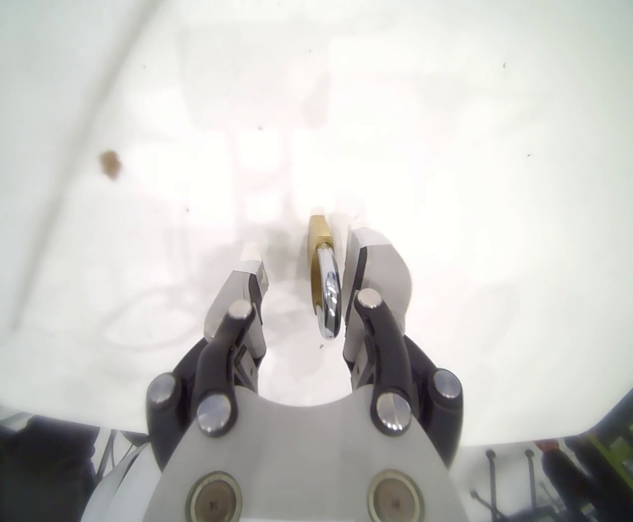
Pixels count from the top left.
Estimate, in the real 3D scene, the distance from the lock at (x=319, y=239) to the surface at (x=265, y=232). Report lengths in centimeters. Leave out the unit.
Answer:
5
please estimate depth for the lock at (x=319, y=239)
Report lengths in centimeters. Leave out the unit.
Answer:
11
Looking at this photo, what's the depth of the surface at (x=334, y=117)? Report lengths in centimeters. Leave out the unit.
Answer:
12
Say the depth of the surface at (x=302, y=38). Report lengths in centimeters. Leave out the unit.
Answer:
11
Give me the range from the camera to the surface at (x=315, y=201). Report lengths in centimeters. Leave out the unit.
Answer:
14
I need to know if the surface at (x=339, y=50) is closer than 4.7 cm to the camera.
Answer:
no
